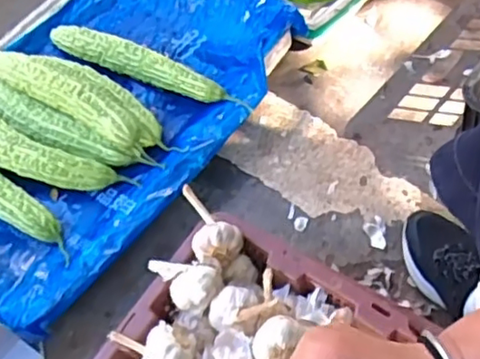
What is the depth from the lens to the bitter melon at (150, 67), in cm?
100.9
